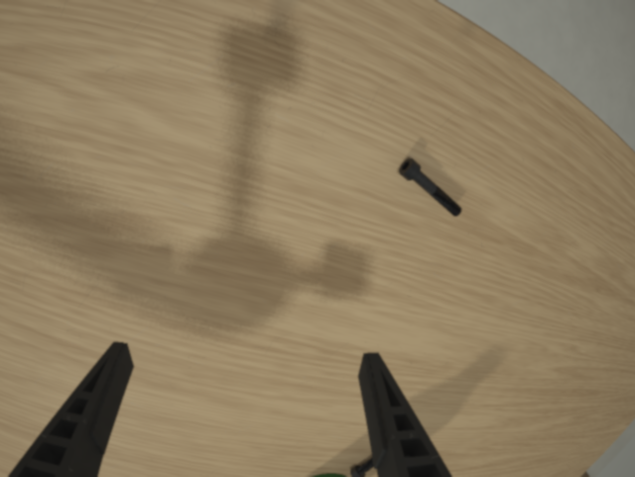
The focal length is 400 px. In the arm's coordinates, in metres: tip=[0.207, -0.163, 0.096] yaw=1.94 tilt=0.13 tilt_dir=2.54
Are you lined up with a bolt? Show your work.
Bolt: at (428, 185)
Going straight down, the gripper lands at: (238, 243)
Offset right in the picture ≈ 0.111 m
Offset up in the picture ≈ 0.042 m
Picture right, in the arm's axes = (cos(yaw), sin(yaw)) = (cos(1.94), sin(1.94)) = (-0.361, 0.933)
Picture up, in the arm's axes = (-sin(yaw), cos(yaw)) = (-0.933, -0.361)
Move = offset right * picture right + offset up * picture up = 0.111 * (-0.361, 0.933) + 0.042 * (-0.933, -0.361) = (-0.079, 0.088) m
Target = tip + move = (0.207, -0.163) + (-0.079, 0.088) = (0.128, -0.075) m
Distance to move = sqrt((-0.079)^2 + 0.088^2) = 0.118 m
Lined up (within 0.02 m)? 0.118 >= 0.02, so no
